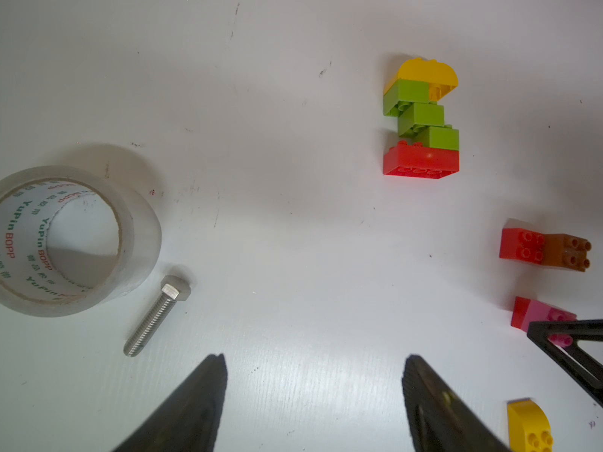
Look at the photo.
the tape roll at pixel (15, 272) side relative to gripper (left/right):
left
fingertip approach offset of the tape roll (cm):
8
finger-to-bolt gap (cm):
15
